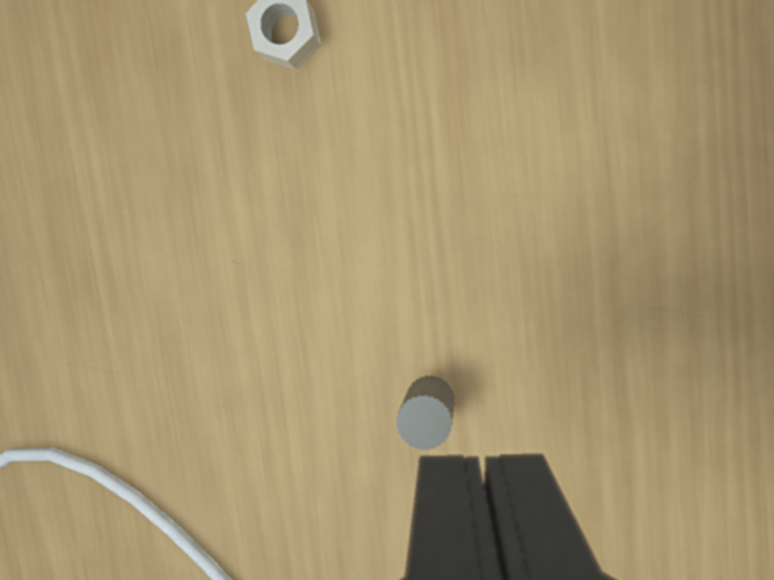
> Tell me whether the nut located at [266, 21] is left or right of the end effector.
It's left for the nut located at [266, 21].
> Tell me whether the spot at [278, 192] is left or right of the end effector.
It's left for the spot at [278, 192].
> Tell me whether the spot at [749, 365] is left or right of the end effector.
It's right for the spot at [749, 365].
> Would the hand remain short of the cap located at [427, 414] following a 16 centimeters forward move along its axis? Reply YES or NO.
NO
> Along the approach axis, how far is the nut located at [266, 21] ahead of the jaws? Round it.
That'd be 12 centimeters.
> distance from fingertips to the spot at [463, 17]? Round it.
The fingertips are 15 centimeters from the spot at [463, 17].
